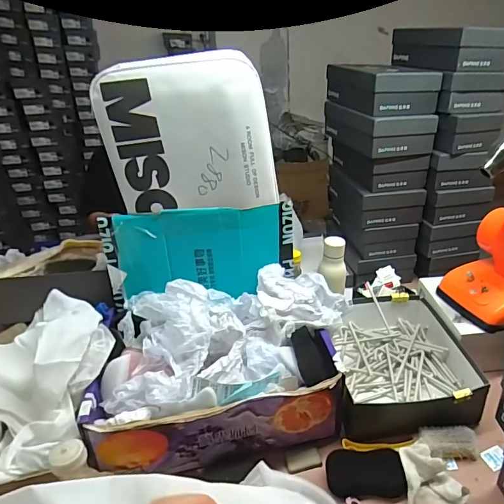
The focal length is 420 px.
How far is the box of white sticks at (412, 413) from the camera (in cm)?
88.9
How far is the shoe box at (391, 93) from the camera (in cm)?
108.0
